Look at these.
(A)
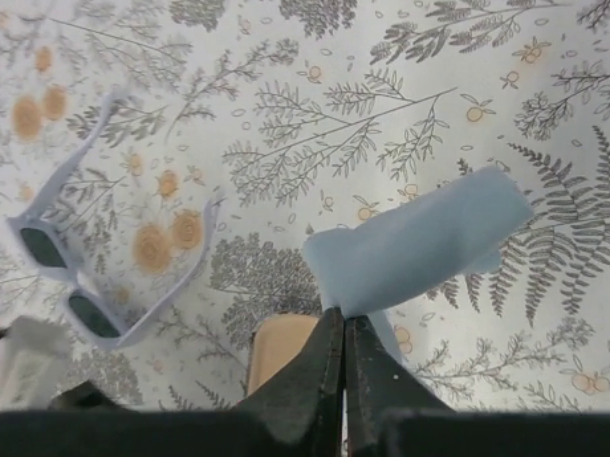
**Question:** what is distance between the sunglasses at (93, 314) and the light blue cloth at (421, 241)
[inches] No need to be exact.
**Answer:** 14 in.

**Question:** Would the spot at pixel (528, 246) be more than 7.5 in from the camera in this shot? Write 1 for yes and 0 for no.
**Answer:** 1

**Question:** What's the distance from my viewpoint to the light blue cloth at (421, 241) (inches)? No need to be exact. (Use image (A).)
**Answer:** 6 in.

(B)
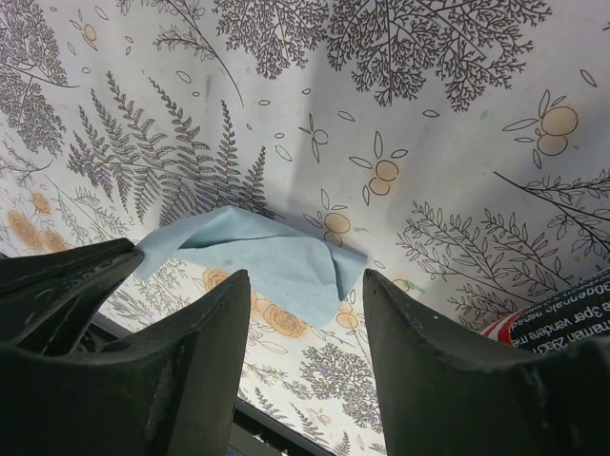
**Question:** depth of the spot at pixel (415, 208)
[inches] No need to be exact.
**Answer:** 6 in.

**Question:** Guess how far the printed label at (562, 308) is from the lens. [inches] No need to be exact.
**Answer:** 4 in.

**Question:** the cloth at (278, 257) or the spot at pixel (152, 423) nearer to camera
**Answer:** The spot at pixel (152, 423).

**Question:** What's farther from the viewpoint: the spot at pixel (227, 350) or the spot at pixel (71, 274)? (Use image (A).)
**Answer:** The spot at pixel (71, 274).

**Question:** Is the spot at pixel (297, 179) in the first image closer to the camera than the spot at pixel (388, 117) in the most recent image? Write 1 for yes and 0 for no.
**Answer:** 0

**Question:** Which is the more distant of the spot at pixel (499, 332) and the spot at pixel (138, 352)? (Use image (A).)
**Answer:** The spot at pixel (138, 352).

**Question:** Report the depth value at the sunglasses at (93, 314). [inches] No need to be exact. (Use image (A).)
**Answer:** 17 in.

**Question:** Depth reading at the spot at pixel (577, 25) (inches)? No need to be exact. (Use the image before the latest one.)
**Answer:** 10 in.

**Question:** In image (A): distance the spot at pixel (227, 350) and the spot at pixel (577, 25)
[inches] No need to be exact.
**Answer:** 12 in.

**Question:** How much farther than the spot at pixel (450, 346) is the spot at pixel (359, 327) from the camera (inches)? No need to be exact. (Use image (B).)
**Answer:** 5 in.

